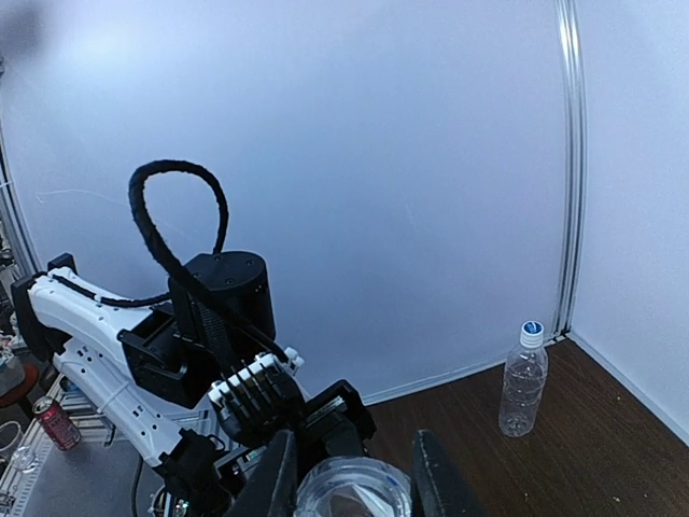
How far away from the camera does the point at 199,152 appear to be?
0.48 metres

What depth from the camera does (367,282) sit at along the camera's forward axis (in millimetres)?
607

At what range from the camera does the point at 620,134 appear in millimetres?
483

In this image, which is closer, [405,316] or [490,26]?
[490,26]

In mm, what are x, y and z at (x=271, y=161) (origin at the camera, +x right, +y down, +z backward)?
(-112, -137, -507)

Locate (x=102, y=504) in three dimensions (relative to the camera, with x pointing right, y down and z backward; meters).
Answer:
(-0.427, 0.428, -0.426)

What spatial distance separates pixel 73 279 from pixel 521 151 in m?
0.68

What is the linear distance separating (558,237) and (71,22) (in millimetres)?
950

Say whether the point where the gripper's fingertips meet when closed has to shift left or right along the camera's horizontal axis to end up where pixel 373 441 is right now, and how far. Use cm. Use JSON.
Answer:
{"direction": "right", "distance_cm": 3.7}

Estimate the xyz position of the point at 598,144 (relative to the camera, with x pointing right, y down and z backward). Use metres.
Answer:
(0.456, -0.205, -0.544)

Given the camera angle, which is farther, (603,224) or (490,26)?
(603,224)

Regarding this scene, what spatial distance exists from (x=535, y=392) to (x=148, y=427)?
0.52 m

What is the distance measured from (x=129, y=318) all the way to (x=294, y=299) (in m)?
0.33

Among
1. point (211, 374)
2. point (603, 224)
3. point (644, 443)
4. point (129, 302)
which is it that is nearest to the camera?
point (211, 374)

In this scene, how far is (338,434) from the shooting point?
179mm

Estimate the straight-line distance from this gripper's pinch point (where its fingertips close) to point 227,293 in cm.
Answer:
14.7

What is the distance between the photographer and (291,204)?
535 millimetres

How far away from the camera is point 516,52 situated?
50.8 centimetres

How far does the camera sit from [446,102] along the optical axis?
522 millimetres

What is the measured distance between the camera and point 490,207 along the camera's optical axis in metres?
0.60

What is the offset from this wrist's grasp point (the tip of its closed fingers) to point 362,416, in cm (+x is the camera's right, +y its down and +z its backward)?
(0.6, 4.3, -11.7)

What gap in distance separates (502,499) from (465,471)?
0.07 m

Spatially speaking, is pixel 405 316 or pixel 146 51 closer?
pixel 146 51

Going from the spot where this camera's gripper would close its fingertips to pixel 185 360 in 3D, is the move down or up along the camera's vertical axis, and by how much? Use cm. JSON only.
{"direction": "down", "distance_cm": 2.4}

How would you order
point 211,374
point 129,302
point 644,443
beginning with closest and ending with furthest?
1. point 211,374
2. point 129,302
3. point 644,443

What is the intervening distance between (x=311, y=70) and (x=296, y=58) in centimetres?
2.8

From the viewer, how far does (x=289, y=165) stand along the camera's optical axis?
0.51m
